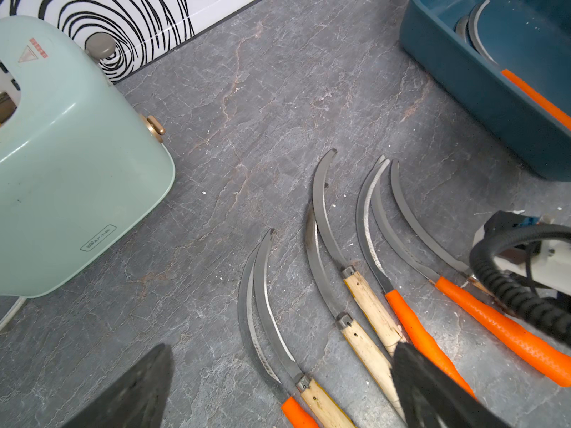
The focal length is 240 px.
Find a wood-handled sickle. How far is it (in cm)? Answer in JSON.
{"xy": [389, 332], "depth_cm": 25.5}
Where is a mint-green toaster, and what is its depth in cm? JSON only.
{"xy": [49, 189], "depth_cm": 19.5}
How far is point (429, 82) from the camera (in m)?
0.38
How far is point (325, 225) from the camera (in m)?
0.30
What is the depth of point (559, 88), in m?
0.36
